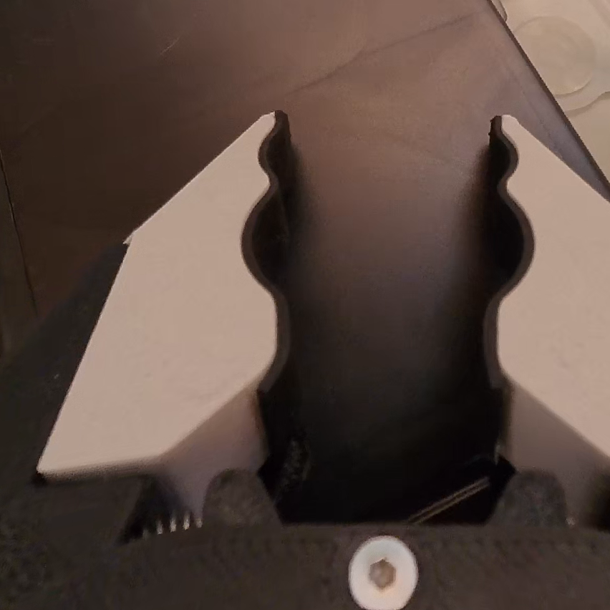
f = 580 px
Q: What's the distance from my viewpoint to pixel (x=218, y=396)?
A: ~7.5 centimetres
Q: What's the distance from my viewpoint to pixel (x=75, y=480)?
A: ~7.0 centimetres
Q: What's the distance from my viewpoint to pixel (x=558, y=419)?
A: ~6.7 centimetres
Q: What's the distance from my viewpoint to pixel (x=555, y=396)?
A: ~6.9 centimetres
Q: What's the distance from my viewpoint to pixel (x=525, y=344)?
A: ~7.5 centimetres
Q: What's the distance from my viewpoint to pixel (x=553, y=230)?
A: ~8.9 centimetres
